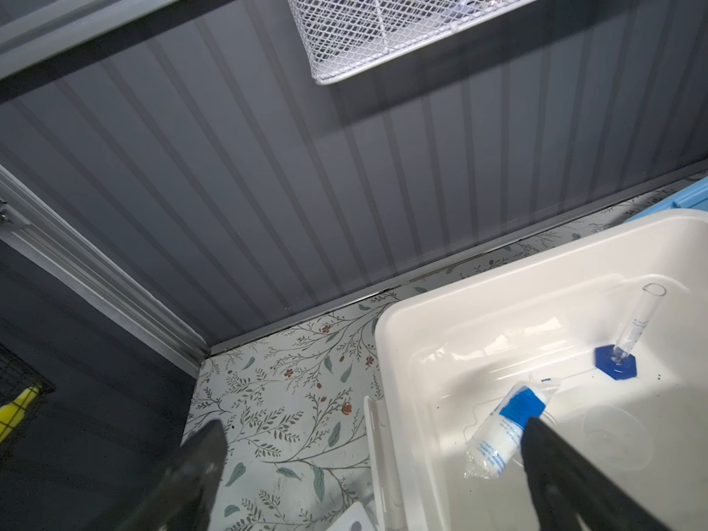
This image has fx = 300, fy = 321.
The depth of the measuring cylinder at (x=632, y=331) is 12 inches.
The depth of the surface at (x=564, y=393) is 14 inches.
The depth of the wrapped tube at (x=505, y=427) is 10 inches.
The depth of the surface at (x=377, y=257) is 22 inches.
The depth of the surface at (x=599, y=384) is 13 inches.
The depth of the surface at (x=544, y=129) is 18 inches.
